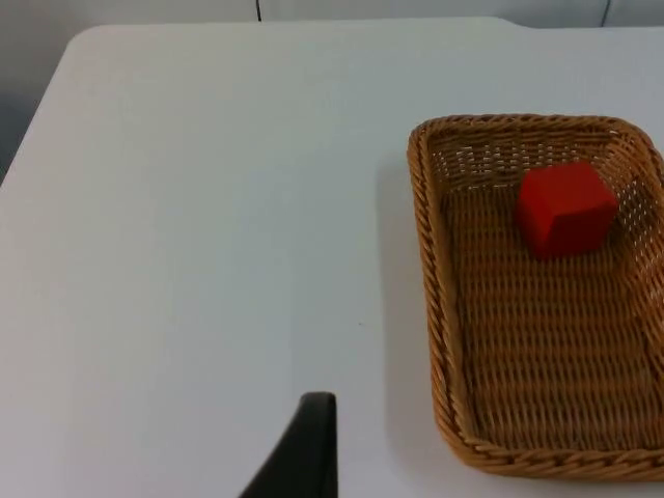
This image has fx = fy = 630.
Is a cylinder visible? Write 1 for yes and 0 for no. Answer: 0
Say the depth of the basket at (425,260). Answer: 43.0 cm
